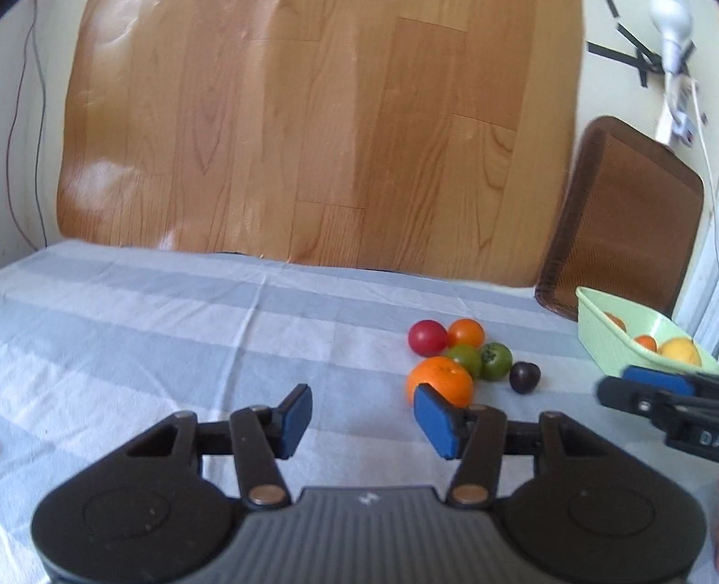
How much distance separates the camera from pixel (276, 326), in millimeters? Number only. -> 266
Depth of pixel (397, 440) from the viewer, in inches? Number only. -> 6.9
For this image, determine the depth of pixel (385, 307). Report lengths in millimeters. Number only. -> 337
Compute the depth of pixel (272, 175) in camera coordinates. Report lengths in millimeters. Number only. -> 405
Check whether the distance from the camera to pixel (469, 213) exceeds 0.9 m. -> Nope.
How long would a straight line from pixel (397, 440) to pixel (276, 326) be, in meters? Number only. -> 0.136
